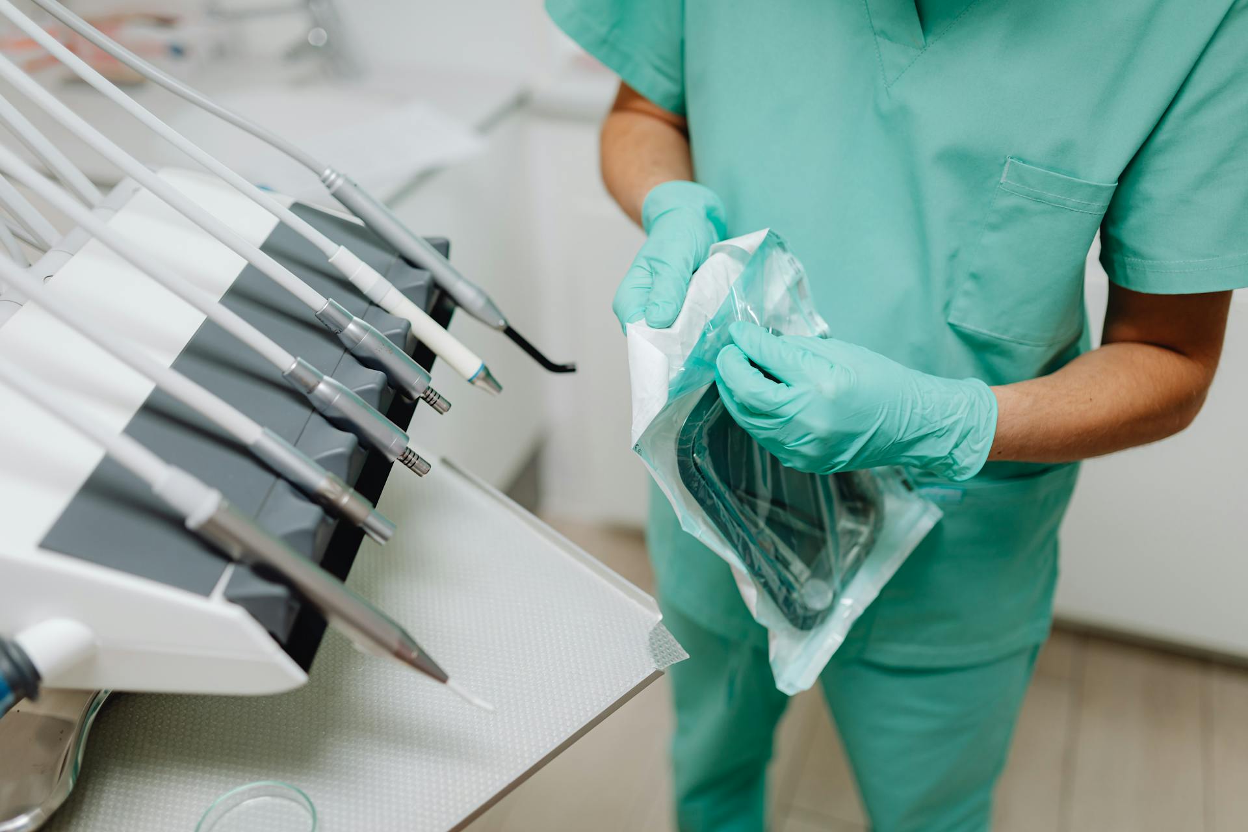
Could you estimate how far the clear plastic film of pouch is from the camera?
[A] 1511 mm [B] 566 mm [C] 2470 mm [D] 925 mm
D

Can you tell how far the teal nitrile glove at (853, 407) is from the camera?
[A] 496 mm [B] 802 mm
B

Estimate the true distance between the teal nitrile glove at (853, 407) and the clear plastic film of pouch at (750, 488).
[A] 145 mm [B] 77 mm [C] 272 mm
A

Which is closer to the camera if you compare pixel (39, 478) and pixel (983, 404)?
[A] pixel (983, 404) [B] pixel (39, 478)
B

